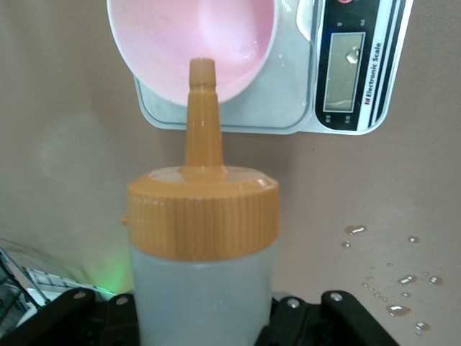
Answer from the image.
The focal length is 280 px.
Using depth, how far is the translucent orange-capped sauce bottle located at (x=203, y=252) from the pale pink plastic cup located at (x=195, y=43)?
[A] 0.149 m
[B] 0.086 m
[A] 0.149 m
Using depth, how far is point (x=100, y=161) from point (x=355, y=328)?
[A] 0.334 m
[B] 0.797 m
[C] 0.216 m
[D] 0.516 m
[A] 0.334 m
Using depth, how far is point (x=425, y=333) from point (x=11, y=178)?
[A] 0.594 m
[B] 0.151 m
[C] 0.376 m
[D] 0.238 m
[A] 0.594 m
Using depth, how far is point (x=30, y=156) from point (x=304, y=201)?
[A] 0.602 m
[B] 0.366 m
[B] 0.366 m
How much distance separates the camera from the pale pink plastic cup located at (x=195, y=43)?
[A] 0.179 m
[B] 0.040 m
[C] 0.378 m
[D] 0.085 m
[A] 0.179 m
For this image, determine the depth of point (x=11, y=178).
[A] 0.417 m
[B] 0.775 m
[A] 0.417 m
